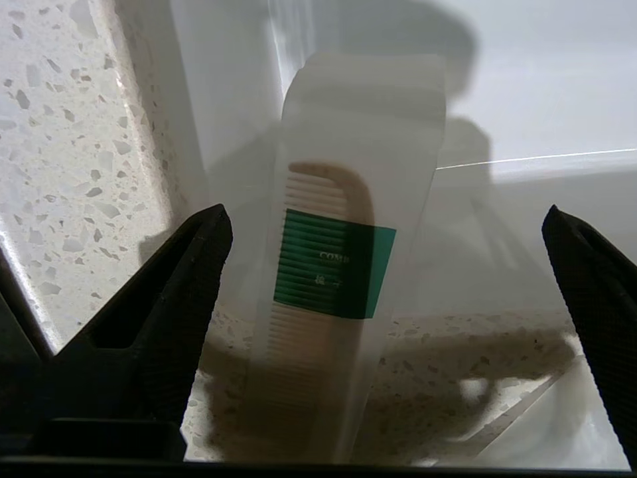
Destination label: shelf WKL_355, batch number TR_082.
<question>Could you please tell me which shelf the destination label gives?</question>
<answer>Shelf WKL_355.</answer>
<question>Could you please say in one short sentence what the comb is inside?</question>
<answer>The comb is inside a frosted, see-through sleeve.</answer>
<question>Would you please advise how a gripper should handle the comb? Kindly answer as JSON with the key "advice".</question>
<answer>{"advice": "Please grip it gently by both long sides and lift slowly, so that the thin teeth are not bent."}</answer>
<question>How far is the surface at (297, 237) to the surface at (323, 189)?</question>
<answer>Roughly 0.6 inches in a straight line.</answer>
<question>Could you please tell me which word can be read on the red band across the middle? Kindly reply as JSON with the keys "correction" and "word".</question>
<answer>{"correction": "The band is green, not red.", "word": "COMB"}</answer>
